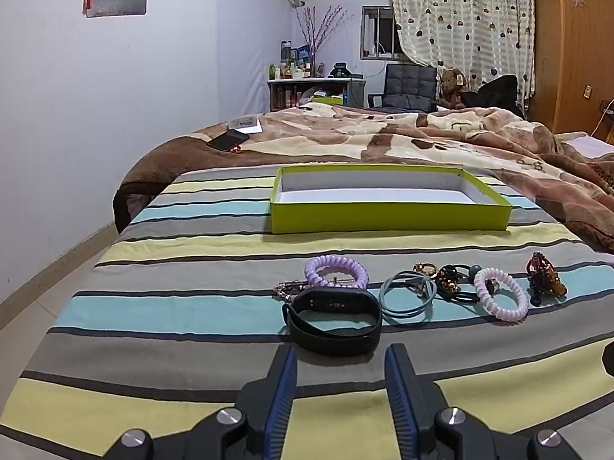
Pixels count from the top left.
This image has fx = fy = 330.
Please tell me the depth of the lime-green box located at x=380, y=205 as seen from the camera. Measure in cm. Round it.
33 centimetres

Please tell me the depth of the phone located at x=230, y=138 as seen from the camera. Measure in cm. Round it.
96 centimetres

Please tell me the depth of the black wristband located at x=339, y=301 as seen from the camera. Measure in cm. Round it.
23 centimetres

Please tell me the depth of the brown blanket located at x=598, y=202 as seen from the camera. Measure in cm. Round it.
66 centimetres

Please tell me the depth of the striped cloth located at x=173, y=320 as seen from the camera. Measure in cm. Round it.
22 centimetres

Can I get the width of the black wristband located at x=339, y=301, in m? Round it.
0.07 metres

